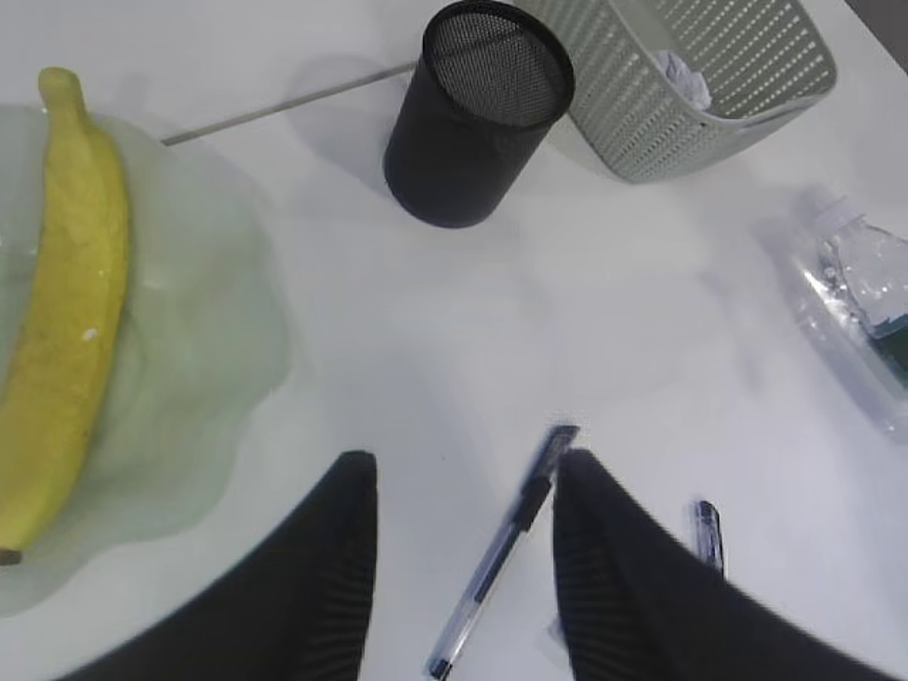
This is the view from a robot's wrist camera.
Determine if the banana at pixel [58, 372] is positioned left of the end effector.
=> yes
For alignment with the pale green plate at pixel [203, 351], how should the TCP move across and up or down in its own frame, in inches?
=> left by 5.0 in, down by 2.6 in
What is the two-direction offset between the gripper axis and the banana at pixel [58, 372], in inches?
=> left by 6.6 in, down by 2.1 in
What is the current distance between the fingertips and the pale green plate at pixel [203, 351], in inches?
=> 10.2 in
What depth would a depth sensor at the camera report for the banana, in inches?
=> 11.4 in
